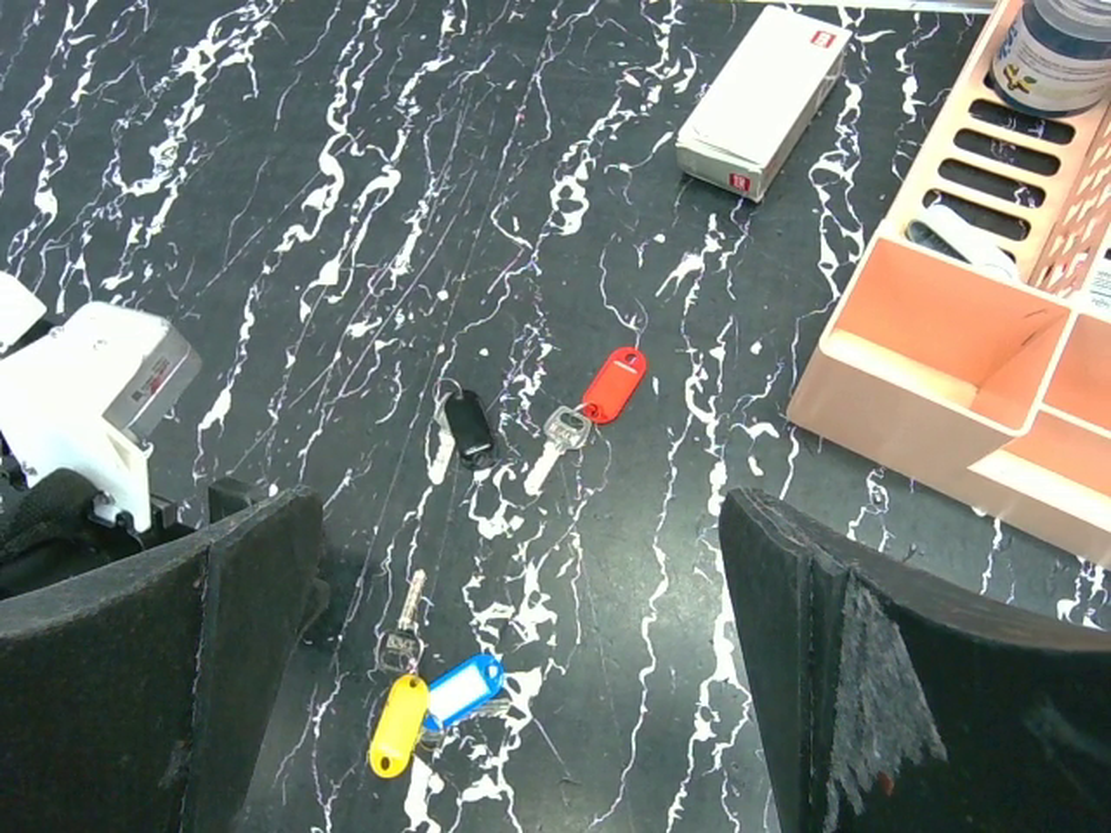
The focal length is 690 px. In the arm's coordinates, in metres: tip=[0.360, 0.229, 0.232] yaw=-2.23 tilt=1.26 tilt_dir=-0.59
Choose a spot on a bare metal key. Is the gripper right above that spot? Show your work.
Bare metal key: at (565, 429)
Spot straight below the gripper: (612, 605)
Offset right in the picture ≈ -0.022 m
Offset up in the picture ≈ 0.094 m
Picture right, in the arm's axes = (cos(yaw), sin(yaw)) = (cos(-2.23), sin(-2.23)) = (-0.612, -0.790)
Picture up, in the arm's axes = (-sin(yaw), cos(yaw)) = (0.790, -0.612)
Move = offset right · picture right + offset up · picture up = -0.022 · (-0.612, -0.790) + 0.094 · (0.790, -0.612) = (0.088, -0.040) m
Target = tip + move = (0.360, 0.229) + (0.088, -0.040) = (0.448, 0.189) m
Distance to move = √(0.088² + (-0.040)²) = 0.097 m
Lined up (within 0.02 m)? 0.097 ≥ 0.02, so no
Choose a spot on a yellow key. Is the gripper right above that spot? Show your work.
Yellow key: at (394, 738)
Spot straight below the gripper: (612, 605)
Offset right in the picture ≈ -0.108 m
Offset up in the picture ≈ -0.063 m
Picture right, in the arm's axes = (cos(yaw), sin(yaw)) = (cos(-2.23), sin(-2.23)) = (-0.612, -0.790)
Picture up, in the arm's axes = (-sin(yaw), cos(yaw)) = (0.790, -0.612)
Move = offset right · picture right + offset up · picture up = -0.108 · (-0.612, -0.790) + (-0.063) · (0.790, -0.612) = (0.016, 0.124) m
Target = tip + move = (0.360, 0.229) + (0.016, 0.124) = (0.376, 0.353) m
Distance to move = √(0.016² + 0.124²) = 0.125 m
Lined up (within 0.02 m)? 0.125 ≥ 0.02, so no
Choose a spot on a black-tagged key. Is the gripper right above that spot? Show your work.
Black-tagged key: at (464, 412)
Spot straight below the gripper: (612, 605)
Offset right in the picture ≈ -0.078 m
Offset up in the picture ≈ 0.106 m
Picture right, in the arm's axes = (cos(yaw), sin(yaw)) = (cos(-2.23), sin(-2.23)) = (-0.612, -0.790)
Picture up, in the arm's axes = (-sin(yaw), cos(yaw)) = (0.790, -0.612)
Move = offset right · picture right + offset up · picture up = -0.078 · (-0.612, -0.790) + 0.106 · (0.790, -0.612) = (0.131, -0.003) m
Target = tip + move = (0.360, 0.229) + (0.131, -0.003) = (0.491, 0.226) m
Distance to move = √(0.131² + (-0.003)²) = 0.131 m
Lined up (within 0.02 m)? 0.131 ≥ 0.02, so no
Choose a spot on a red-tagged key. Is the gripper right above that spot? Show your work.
Red-tagged key: at (622, 372)
Spot straight below the gripper: (612, 605)
Offset right in the picture ≈ 0.011 m
Offset up in the picture ≈ 0.125 m
Picture right, in the arm's axes = (cos(yaw), sin(yaw)) = (cos(-2.23), sin(-2.23)) = (-0.612, -0.790)
Picture up, in the arm's axes = (-sin(yaw), cos(yaw)) = (0.790, -0.612)
Move = offset right · picture right + offset up · picture up = 0.011 · (-0.612, -0.790) + 0.125 · (0.790, -0.612) = (0.092, -0.085) m
Target = tip + move = (0.360, 0.229) + (0.092, -0.085) = (0.452, 0.144) m
Distance to move = √(0.092² + (-0.085)²) = 0.125 m
Lined up (within 0.02 m)? 0.125 ≥ 0.02, so no
